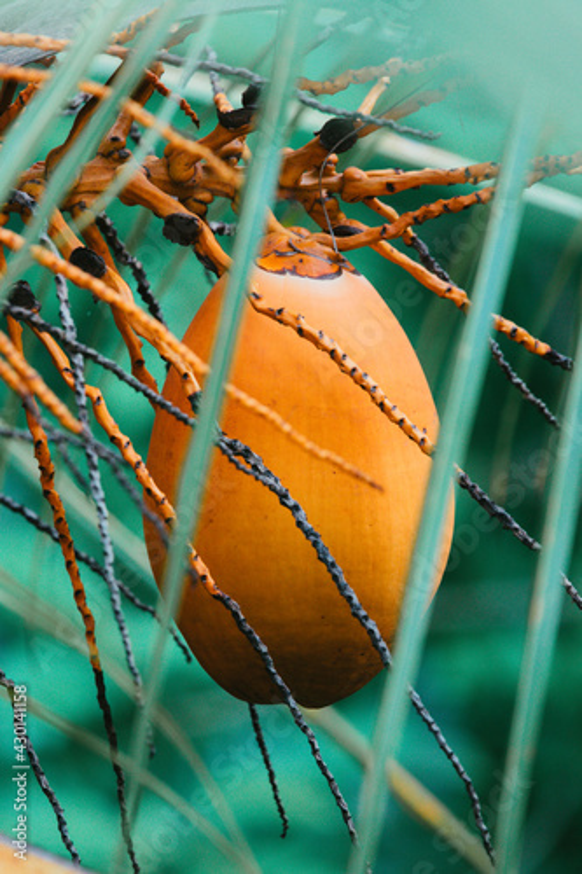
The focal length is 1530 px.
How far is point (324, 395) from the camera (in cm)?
72.8
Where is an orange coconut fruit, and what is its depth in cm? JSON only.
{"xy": [320, 486], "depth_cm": 72.7}
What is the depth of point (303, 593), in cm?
72.8
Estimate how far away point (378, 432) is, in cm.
73.2
